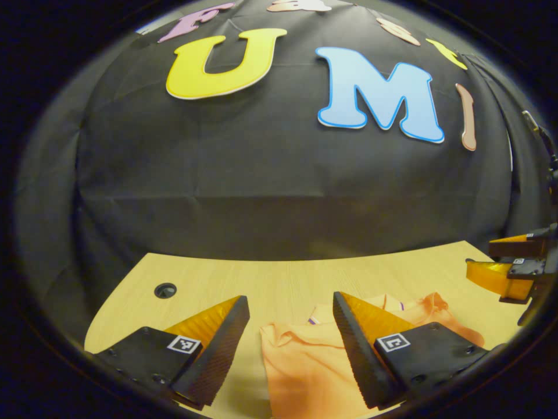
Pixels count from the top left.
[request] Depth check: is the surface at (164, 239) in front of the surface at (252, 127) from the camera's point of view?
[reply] no
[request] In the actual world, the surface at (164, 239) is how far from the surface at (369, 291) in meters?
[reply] approx. 0.55 m
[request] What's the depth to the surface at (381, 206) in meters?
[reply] approx. 0.42 m
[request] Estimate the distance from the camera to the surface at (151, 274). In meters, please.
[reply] approx. 0.37 m
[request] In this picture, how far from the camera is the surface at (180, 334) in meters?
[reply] approx. 0.07 m
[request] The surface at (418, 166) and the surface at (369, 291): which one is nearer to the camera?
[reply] the surface at (369, 291)
